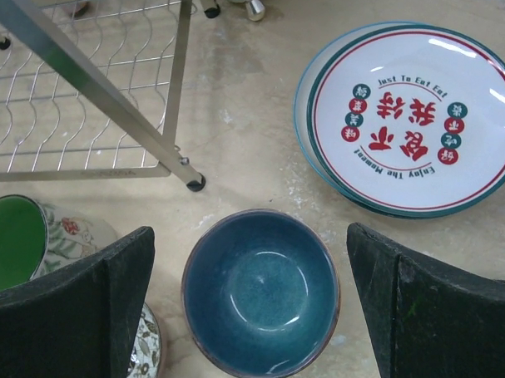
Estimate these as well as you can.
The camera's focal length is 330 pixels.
To open up space between the gripper and the mug at (31, 238), which way should the gripper move sideways? right
Is the rack leg at (212, 9) or the blue bowl at (262, 294) located farther from the gripper's fingertips? rack leg
To reach the rack leg at (212, 9) in this image, which way should the mug at (31, 238) go vertically? up
